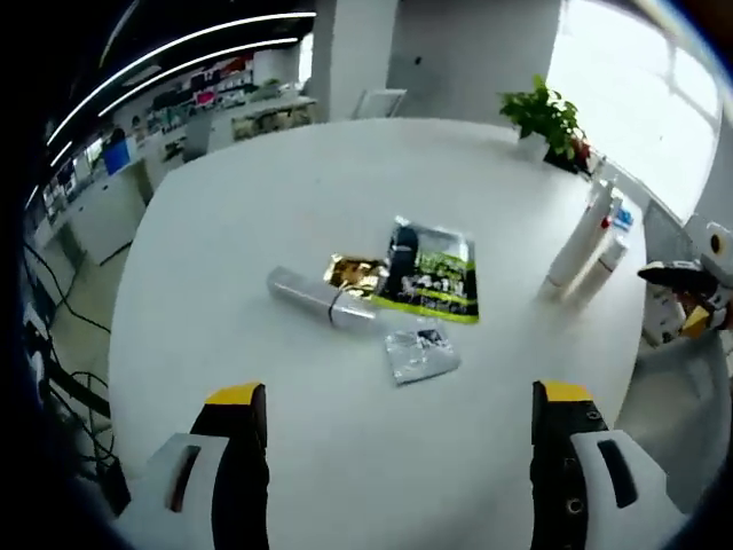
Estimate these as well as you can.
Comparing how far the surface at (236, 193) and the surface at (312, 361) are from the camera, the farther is the surface at (236, 193).
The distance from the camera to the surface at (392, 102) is 105.9 centimetres.
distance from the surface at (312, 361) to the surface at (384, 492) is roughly 13.1 centimetres
